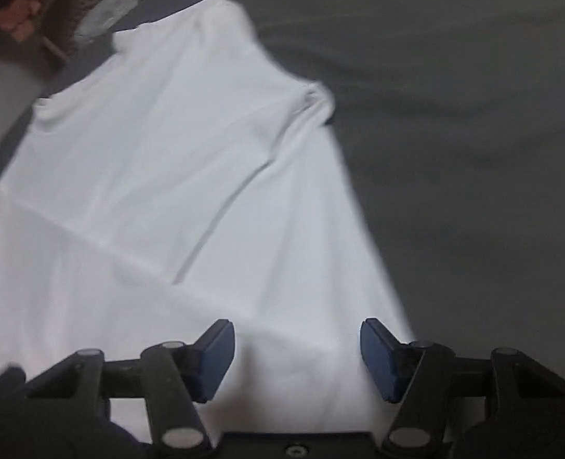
How do the surface at (542, 292) and the white shirt near (166, 188) compare, which is closer to the camera?
A) the surface at (542, 292) B) the white shirt near (166, 188)

A

Which of the grey table near (525, 110) and the surface at (407, 355) is at the greater distance from the camera?
A) the surface at (407, 355) B) the grey table near (525, 110)

B

Range to the surface at (29, 328)?
A) 262 mm B) 575 mm

A

